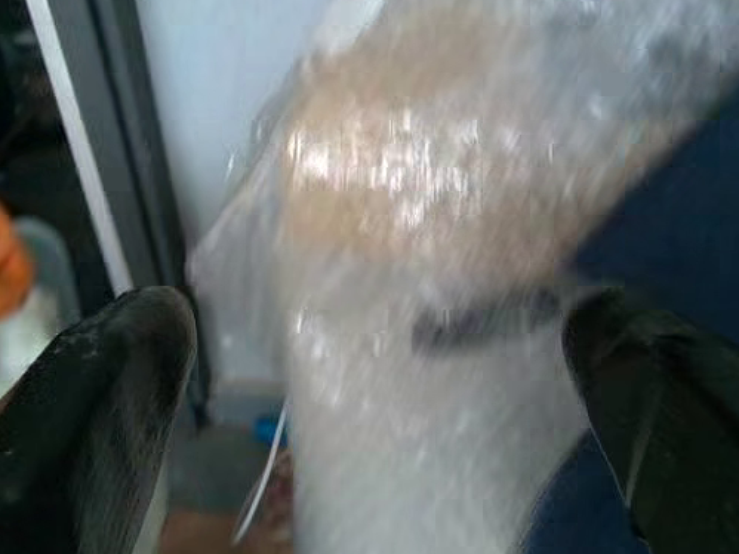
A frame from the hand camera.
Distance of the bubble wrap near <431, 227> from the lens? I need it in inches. approximately 6.6in
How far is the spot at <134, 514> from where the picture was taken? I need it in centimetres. approximately 7.7cm
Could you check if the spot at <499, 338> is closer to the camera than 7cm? no
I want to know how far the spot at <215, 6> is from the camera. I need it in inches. approximately 27.8in
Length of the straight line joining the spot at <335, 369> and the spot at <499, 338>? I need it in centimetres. approximately 5.8cm
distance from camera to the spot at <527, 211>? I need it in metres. approximately 0.160m
